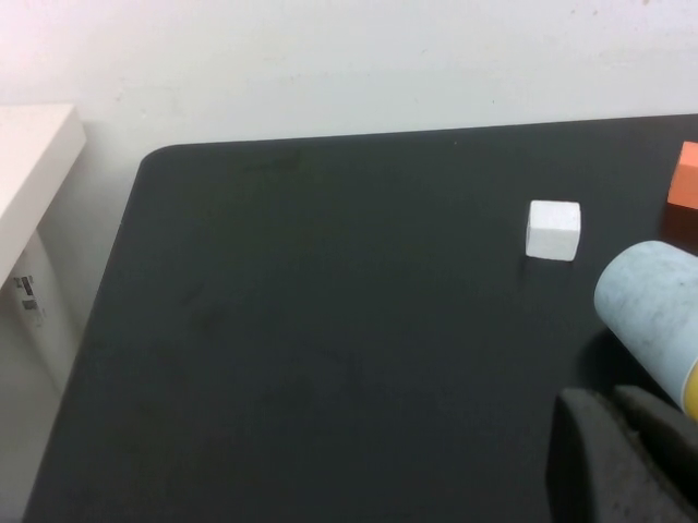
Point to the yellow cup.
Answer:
[692, 390]

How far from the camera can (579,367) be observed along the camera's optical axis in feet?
1.332

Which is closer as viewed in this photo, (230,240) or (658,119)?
(230,240)

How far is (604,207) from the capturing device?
0.533 m

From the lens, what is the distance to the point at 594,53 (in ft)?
2.009

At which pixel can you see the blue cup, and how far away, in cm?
(651,316), 36.3 cm

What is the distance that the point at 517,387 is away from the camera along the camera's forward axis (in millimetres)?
396

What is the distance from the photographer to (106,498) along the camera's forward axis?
35.0 centimetres

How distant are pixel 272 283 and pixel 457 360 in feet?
0.482

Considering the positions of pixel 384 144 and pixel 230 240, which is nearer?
pixel 230 240

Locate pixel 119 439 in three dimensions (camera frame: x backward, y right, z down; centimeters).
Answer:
(-37.9, -13.2, 9.8)

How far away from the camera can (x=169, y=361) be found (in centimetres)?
42.5

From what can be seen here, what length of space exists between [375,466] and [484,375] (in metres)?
0.092

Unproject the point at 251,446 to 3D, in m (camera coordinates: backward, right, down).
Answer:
(-0.372, -0.056, 0.100)

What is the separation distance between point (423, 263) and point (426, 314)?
5.5 cm

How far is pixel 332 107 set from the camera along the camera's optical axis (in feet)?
2.097

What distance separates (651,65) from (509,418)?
412 mm

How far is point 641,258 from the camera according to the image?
0.394 metres

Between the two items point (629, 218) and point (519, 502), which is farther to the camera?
point (629, 218)
